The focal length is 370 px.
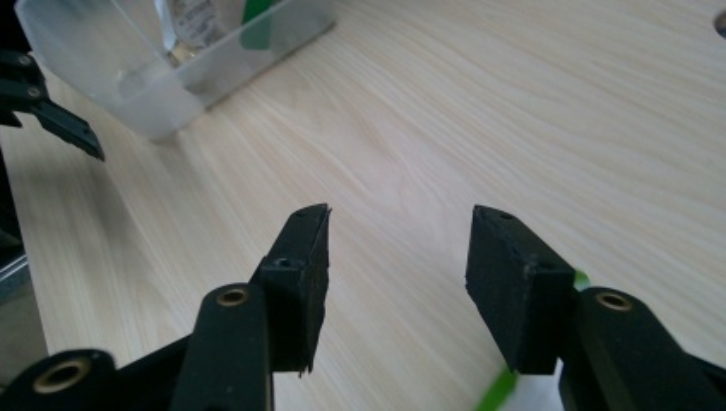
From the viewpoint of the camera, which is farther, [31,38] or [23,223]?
[23,223]

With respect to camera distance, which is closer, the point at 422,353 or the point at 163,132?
the point at 422,353

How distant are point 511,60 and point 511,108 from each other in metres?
0.05

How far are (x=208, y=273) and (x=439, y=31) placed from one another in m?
0.28

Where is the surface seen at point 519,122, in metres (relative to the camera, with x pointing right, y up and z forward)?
(0.110, 0.058, 0.261)

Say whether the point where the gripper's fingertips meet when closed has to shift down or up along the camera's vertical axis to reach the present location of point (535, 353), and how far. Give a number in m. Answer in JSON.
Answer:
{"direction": "down", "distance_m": 0.023}

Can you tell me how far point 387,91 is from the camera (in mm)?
303

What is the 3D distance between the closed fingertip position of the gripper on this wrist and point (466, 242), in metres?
0.12

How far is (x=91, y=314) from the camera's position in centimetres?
25.2

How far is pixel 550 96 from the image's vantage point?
267 mm

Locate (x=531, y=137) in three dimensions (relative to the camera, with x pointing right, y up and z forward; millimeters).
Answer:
(115, 46, 252)

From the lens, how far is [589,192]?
22.4 cm

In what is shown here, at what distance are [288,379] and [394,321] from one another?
0.219 ft

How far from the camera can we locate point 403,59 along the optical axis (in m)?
0.32

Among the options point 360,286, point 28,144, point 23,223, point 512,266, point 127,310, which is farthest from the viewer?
point 28,144

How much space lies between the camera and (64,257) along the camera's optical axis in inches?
11.13

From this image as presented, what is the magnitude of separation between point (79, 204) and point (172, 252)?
115 millimetres

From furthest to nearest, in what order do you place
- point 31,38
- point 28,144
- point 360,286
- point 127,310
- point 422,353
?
point 28,144 → point 31,38 → point 127,310 → point 360,286 → point 422,353

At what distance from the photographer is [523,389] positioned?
0.18 metres

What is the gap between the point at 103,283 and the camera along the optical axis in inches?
10.36

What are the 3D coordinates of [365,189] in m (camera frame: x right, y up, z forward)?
(0.002, 0.011, 0.259)

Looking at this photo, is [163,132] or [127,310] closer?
[127,310]

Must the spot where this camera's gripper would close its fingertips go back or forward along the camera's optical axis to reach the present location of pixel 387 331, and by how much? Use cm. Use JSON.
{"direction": "forward", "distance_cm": 9.5}

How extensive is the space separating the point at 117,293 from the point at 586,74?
36.9 centimetres

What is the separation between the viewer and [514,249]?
7.8cm

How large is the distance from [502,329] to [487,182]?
17.3cm

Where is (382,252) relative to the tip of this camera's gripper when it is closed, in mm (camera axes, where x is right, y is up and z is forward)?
(4, -23, 120)
